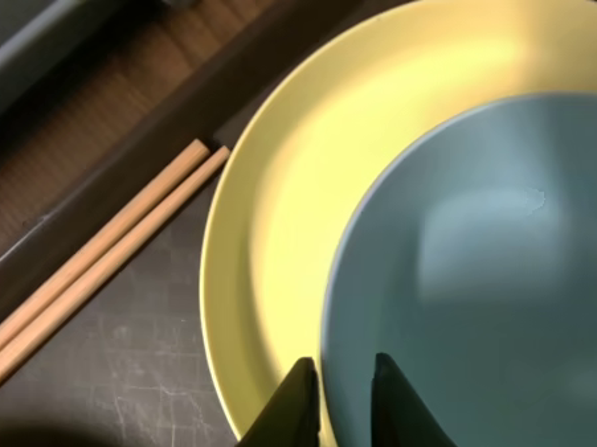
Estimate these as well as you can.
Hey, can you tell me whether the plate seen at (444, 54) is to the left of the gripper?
nope
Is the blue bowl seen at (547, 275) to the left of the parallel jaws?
nope
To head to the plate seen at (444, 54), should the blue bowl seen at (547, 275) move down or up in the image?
up
